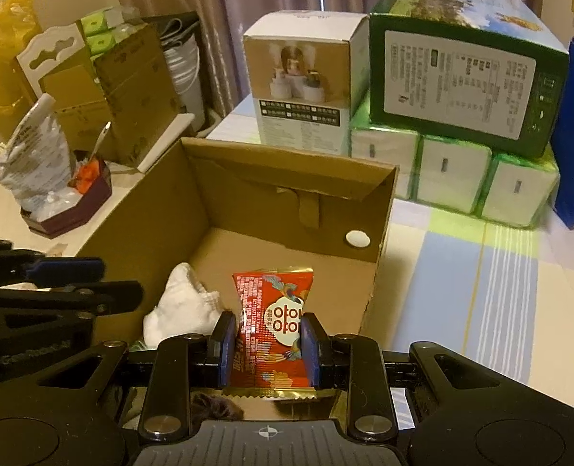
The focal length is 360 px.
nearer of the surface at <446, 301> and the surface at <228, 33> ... The surface at <446, 301>.
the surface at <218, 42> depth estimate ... 1.378 metres.
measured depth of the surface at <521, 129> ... 0.301 metres.
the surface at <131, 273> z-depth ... 0.308 metres.
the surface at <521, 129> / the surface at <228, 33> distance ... 1.406 metres.
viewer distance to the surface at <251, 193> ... 0.356 metres.
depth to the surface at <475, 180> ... 0.364 metres.
